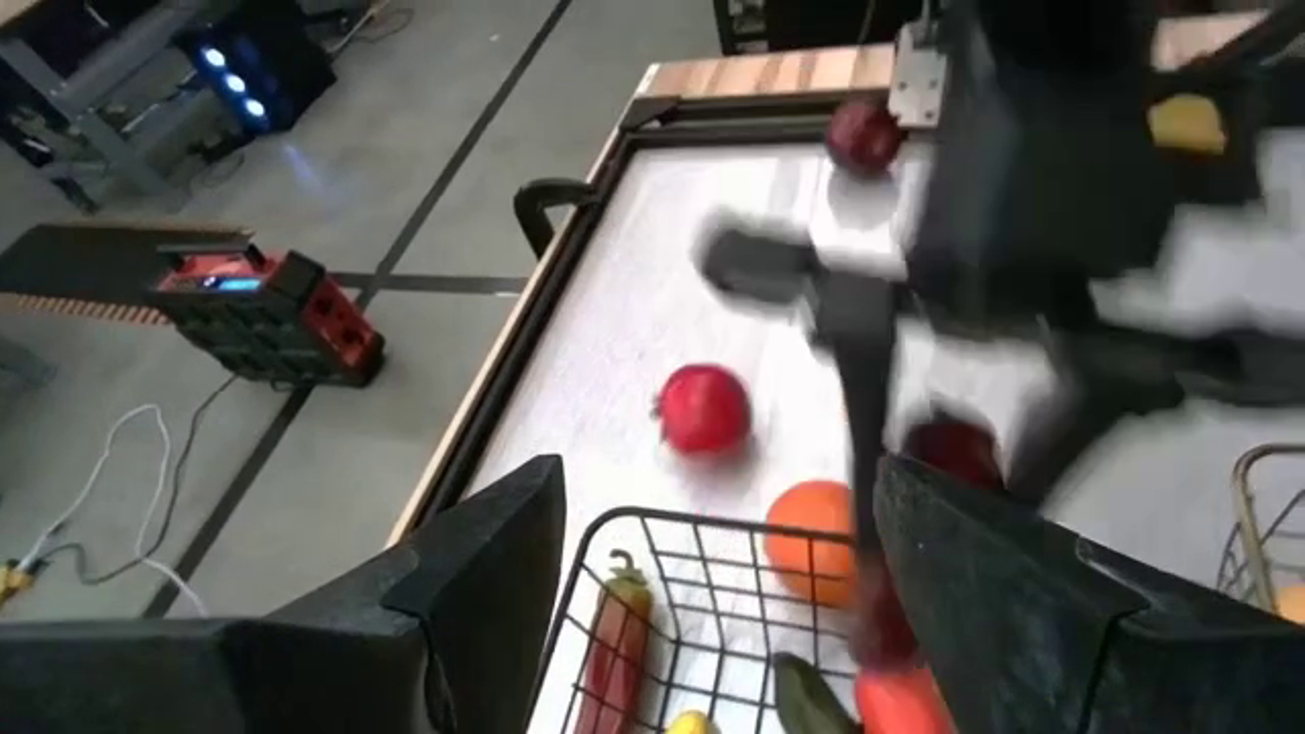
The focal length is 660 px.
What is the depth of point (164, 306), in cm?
175.2
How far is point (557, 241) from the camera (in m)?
0.674
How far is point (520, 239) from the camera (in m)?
2.095
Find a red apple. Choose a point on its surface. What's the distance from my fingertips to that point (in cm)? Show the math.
Where the fingertips would meet: at (720, 489), depth ≈ 11.0 cm
Red apple: at (704, 410), depth ≈ 46.0 cm
Forward = object depth - fingertip depth = 46.0 - 11.0 = 35.0 cm
Right of the fingertips ≈ 2.1 cm
Down from the fingertips ≈ 0.7 cm
Straight-line distance = √(forward² + right² + down²) = √(35.0² + 2.1² + 0.7²) = 35.1 cm
